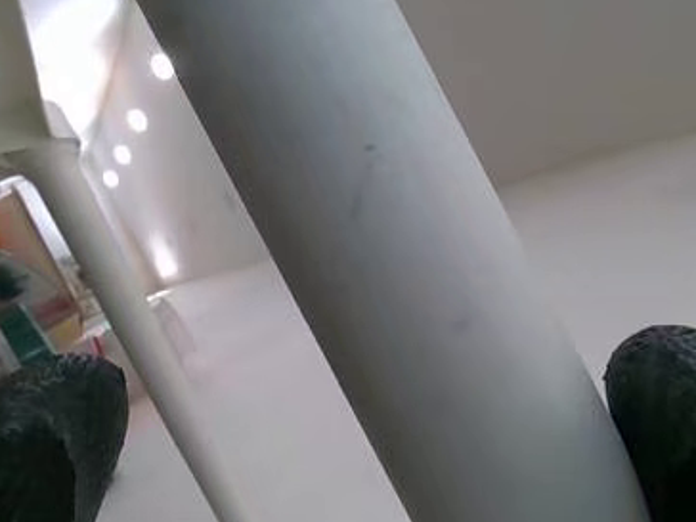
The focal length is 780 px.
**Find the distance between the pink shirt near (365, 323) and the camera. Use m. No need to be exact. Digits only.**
Not visible.

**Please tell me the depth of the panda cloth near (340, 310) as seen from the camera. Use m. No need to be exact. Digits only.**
No panda cloth visible.

